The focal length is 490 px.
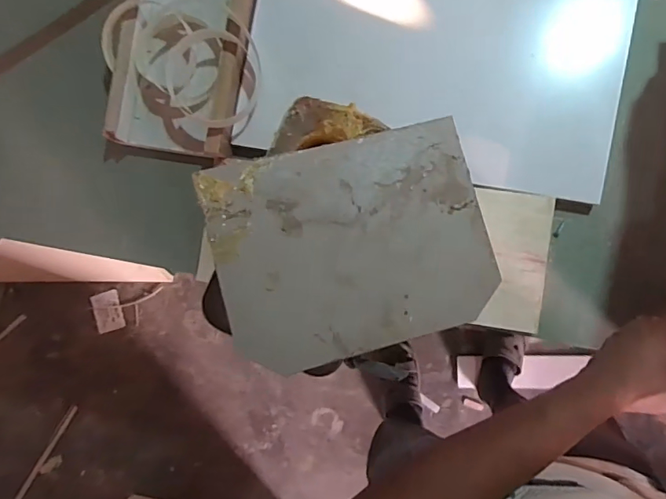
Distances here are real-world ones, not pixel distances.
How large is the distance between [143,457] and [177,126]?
1.345m

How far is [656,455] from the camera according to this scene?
1.285 meters

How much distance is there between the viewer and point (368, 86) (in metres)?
0.579

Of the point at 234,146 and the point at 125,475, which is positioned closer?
the point at 234,146

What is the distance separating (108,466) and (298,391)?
0.720 m

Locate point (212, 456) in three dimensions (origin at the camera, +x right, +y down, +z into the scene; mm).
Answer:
(-366, 630, 1496)

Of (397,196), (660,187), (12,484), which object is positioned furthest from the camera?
(12,484)

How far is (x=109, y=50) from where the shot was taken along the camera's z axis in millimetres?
593

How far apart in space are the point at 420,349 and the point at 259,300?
116.3 cm

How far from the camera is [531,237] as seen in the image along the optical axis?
20.74 inches

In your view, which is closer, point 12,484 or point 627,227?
point 627,227

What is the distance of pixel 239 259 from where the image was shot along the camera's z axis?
0.283m

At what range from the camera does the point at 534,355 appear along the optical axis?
127.5cm

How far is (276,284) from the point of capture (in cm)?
28.4

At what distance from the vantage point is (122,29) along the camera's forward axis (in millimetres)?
593

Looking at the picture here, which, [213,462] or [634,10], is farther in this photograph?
[213,462]

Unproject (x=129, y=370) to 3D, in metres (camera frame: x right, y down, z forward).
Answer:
(-0.661, 0.394, 1.605)

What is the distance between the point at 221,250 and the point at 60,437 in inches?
69.15

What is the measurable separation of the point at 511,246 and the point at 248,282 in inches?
13.81

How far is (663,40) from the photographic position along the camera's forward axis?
1.737 feet

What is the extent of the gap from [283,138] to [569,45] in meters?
0.395

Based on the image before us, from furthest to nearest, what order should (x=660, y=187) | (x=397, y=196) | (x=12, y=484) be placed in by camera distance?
1. (x=12, y=484)
2. (x=660, y=187)
3. (x=397, y=196)

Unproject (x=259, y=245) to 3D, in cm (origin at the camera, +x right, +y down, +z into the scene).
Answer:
(-4.2, -0.3, 28.4)
